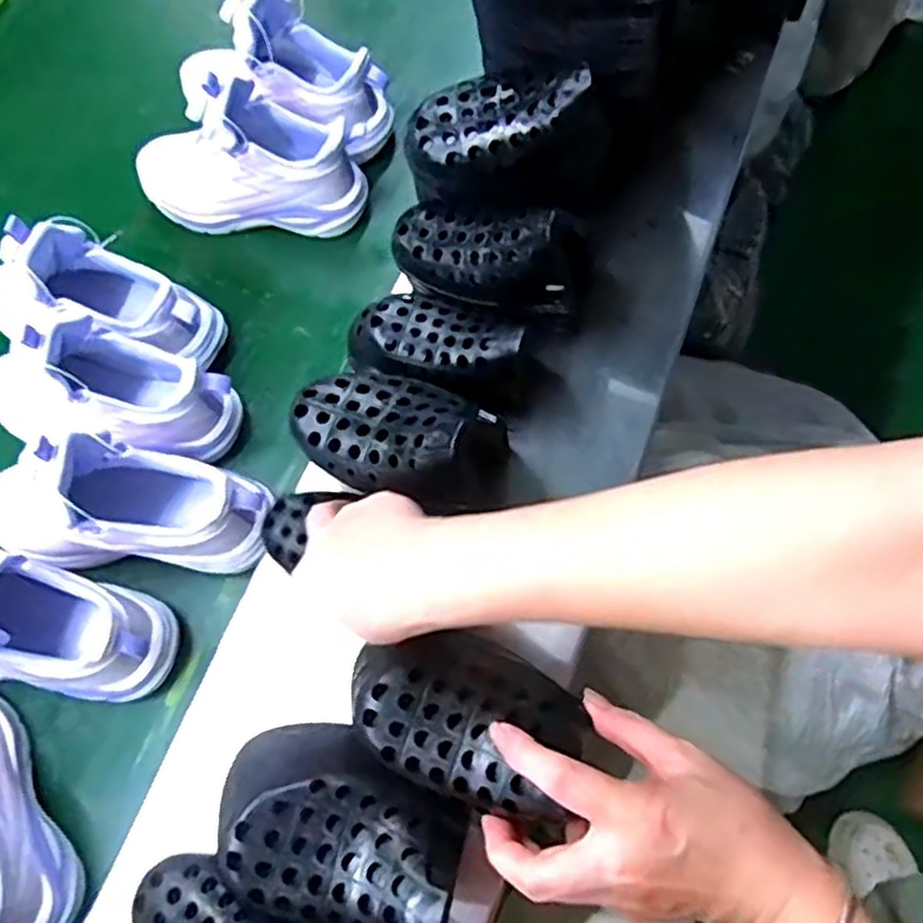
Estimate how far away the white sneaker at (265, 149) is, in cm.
64.7
